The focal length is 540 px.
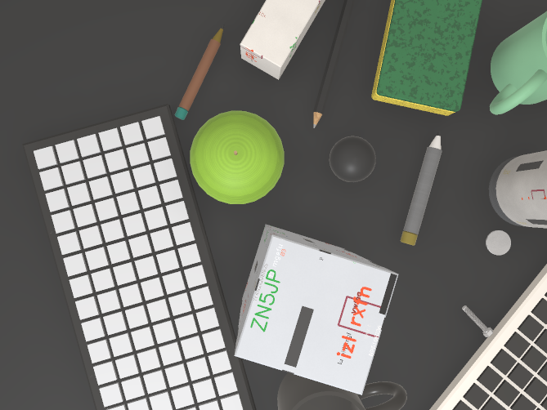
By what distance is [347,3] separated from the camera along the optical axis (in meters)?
0.47

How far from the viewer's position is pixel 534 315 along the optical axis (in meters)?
0.47

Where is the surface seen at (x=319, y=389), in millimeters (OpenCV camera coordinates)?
(34, 138, 404)

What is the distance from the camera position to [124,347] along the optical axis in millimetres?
457

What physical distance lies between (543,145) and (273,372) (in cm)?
31.9

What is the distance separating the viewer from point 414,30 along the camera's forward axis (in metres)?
0.46

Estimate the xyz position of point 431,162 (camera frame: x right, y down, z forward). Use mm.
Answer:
(139, -37, 471)

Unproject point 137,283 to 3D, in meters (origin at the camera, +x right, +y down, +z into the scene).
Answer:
(-0.116, 0.067, 0.460)

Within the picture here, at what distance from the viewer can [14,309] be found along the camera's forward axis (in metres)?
0.47

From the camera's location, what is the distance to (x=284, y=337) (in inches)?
11.63

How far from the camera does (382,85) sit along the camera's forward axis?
1.495 ft

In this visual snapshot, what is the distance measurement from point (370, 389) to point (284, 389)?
7.3cm

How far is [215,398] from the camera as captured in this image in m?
0.46

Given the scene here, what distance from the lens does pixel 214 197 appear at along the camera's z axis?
1.419 feet
